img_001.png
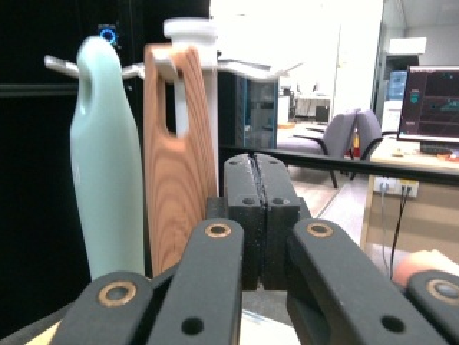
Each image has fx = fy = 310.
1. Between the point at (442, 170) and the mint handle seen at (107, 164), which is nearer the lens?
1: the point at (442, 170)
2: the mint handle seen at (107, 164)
2
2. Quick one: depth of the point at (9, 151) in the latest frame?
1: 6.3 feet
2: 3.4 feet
2
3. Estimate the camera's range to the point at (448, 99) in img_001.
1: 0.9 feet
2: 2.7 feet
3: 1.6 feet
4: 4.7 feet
4
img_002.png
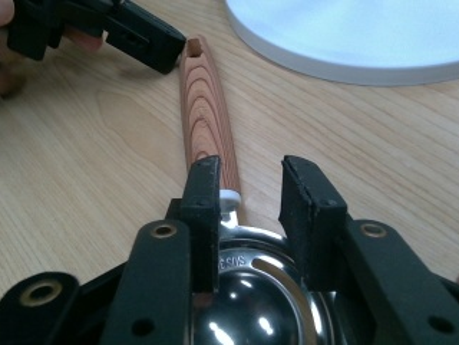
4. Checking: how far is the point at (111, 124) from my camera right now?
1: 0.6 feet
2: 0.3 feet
1
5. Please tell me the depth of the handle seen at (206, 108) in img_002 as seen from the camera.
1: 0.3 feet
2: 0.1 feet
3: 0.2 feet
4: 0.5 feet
4
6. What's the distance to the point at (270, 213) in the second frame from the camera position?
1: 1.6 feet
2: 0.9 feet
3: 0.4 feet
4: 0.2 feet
3
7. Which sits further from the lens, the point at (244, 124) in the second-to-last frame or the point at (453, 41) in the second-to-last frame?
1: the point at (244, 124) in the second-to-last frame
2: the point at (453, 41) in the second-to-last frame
2
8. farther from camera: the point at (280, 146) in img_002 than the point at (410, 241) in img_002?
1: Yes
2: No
1
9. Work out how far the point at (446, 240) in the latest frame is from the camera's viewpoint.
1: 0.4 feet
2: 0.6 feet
1
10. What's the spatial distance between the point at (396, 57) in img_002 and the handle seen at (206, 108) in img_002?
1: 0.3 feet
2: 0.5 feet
1
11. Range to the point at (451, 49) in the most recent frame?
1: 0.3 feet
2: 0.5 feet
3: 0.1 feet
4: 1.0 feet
2
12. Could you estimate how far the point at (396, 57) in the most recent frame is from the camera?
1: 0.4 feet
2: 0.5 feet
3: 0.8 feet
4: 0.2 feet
2
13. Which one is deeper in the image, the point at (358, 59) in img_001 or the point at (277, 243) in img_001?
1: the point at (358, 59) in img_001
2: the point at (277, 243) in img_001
1
